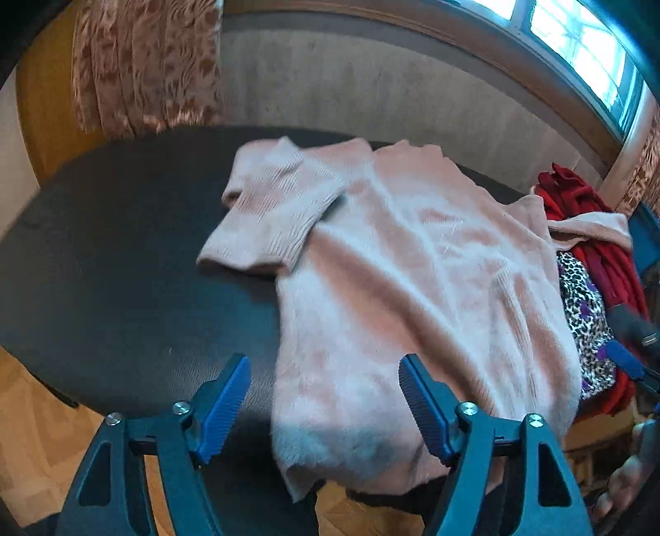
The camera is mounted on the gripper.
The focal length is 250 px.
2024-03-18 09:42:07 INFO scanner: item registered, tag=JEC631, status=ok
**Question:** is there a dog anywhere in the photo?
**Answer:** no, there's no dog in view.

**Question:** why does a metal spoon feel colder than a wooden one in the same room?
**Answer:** metal conducts heat away from your hand faster than wood does, so it feels colder.

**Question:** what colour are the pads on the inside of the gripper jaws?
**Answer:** blue

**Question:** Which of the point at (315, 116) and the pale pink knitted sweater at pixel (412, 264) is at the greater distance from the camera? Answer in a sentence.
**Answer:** The point at (315, 116) is the farther one.

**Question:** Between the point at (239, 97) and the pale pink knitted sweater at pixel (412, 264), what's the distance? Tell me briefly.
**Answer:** Straight line: 59.9 centimetres.

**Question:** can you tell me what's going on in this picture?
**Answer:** a pale pink knitted garment is spread over a dark rounded surface, with gripper jaws in front and more clothes piled on the right.

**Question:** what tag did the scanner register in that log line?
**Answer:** the tag it registered was JEC631.

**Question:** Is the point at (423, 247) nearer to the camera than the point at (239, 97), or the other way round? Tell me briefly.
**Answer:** The point at (423, 247), I think.

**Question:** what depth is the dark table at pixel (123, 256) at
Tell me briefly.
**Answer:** Roughly 23.4 centimetres from the viewpoint.

